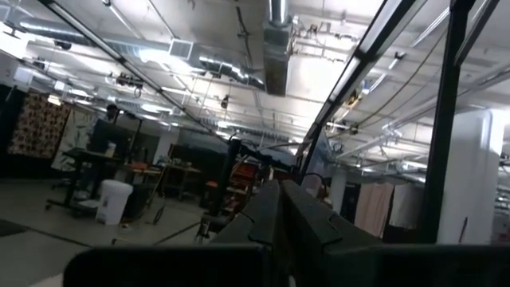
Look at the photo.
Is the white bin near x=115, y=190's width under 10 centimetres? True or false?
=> False.
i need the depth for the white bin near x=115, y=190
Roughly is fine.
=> 376 centimetres.
